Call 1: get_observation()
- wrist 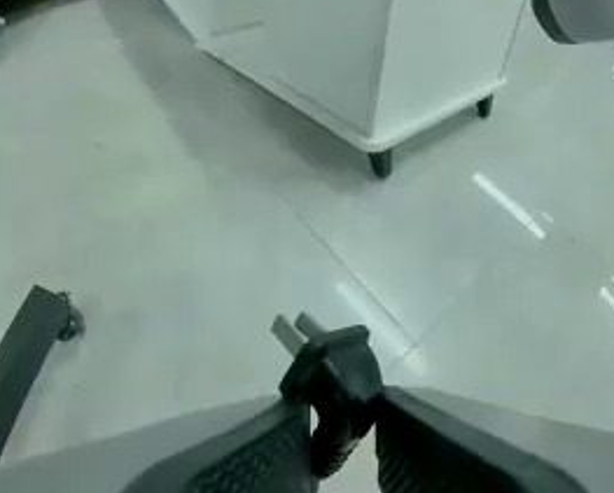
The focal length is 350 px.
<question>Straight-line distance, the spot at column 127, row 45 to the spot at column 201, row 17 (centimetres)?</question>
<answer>The distance from the spot at column 127, row 45 to the spot at column 201, row 17 is 23.0 centimetres.</answer>
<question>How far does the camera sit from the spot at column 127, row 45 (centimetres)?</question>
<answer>The picture puts the spot at column 127, row 45 at a depth of 79.9 centimetres.</answer>
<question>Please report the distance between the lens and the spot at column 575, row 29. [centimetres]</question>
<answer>The spot at column 575, row 29 appears at a camera distance of 7.6 centimetres.</answer>
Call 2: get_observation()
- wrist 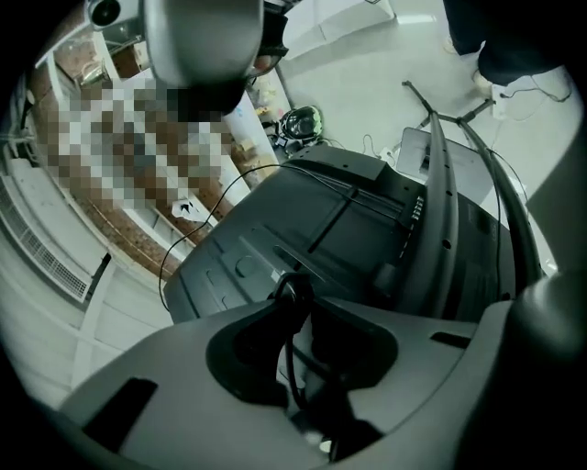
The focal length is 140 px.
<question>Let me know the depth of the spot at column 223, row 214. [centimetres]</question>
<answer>The spot at column 223, row 214 lies at roughly 173.0 centimetres from the camera.</answer>
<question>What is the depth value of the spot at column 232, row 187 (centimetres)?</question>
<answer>Seen from the camera, the spot at column 232, row 187 lies at a depth of 120.5 centimetres.</answer>
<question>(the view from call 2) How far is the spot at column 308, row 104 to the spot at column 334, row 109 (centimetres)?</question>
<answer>The spot at column 308, row 104 and the spot at column 334, row 109 are 31.5 centimetres apart.</answer>
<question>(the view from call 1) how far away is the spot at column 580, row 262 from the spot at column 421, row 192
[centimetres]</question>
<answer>As the crow flies, the spot at column 421, row 192 to the spot at column 580, row 262 is 34.2 centimetres.</answer>
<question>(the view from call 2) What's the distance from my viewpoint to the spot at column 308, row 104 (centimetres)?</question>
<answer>The spot at column 308, row 104 is at a depth of 116.7 centimetres.</answer>
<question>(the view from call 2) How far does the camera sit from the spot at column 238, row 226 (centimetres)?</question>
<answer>The spot at column 238, row 226 lies at roughly 33.6 centimetres from the camera.</answer>
